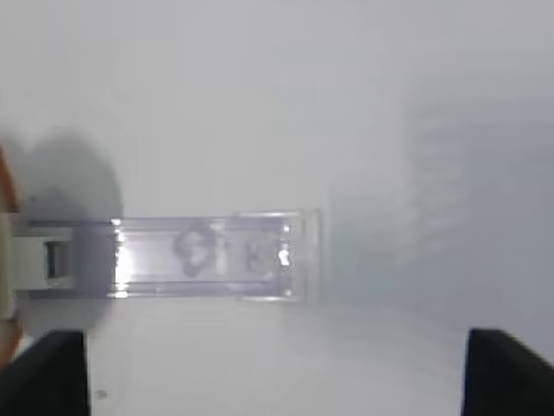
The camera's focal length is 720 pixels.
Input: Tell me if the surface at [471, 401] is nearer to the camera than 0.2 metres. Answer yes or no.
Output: yes
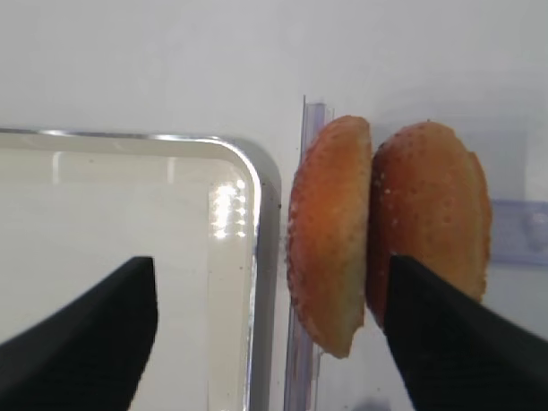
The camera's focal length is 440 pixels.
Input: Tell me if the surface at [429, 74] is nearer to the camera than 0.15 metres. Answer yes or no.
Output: no
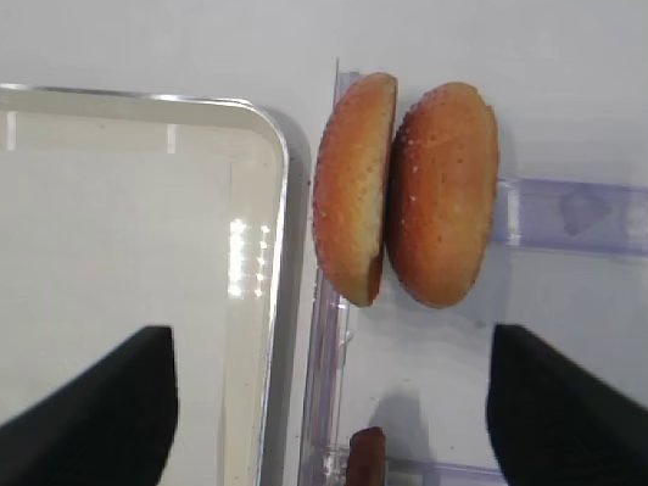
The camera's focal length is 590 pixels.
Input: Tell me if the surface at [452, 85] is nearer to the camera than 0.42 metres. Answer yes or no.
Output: yes
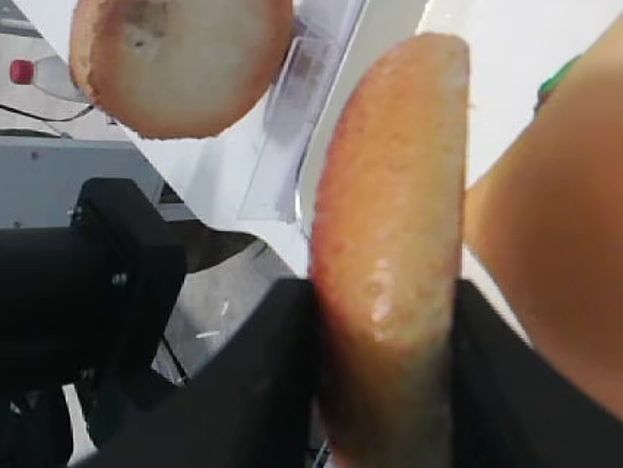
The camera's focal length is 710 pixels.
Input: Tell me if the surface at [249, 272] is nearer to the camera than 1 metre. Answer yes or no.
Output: no
